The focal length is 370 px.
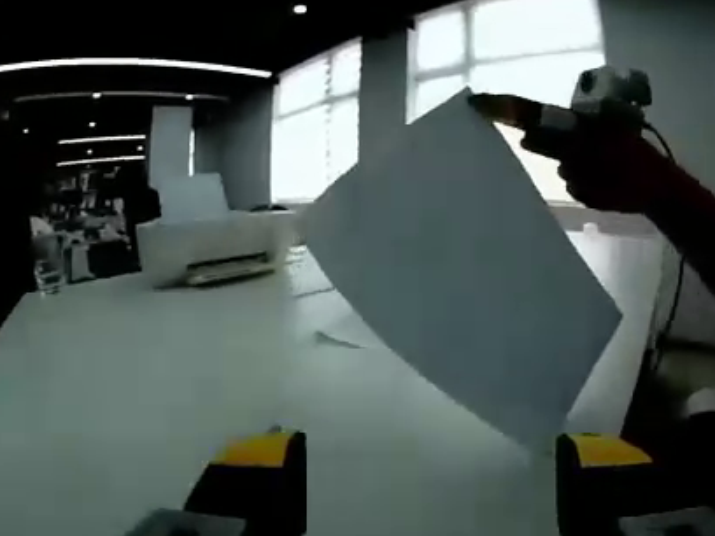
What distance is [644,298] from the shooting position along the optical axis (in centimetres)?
53.7

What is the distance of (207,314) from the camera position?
1.952ft

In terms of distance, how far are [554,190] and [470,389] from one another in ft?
8.045

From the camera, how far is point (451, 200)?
27.9cm

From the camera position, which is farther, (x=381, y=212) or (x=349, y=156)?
(x=349, y=156)

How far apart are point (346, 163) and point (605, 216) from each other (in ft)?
8.354

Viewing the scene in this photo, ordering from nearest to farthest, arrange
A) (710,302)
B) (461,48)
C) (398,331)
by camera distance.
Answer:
(398,331), (710,302), (461,48)

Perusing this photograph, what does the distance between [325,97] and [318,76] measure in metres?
0.343

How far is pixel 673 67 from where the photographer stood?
1416mm

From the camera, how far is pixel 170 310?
0.608 m

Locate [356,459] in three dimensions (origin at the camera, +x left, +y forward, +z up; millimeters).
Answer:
(5, 244, -139)

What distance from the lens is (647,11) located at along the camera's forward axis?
56.10 inches

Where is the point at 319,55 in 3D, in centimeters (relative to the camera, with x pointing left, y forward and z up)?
(53.1, 381.3, 246.9)

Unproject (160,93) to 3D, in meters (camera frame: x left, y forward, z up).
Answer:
(2.967, 4.373, 2.447)

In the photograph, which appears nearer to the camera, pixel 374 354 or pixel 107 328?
pixel 374 354

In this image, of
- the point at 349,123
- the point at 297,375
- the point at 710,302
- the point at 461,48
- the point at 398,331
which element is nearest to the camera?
the point at 398,331

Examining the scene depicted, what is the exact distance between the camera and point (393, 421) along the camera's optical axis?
29.1cm

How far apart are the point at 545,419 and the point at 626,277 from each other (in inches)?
27.00

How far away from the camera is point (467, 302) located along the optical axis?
0.261 m

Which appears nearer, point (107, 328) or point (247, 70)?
point (107, 328)

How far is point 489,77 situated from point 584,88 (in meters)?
2.637

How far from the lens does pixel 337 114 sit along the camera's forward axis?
3.734 m

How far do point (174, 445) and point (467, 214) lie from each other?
1.003ft
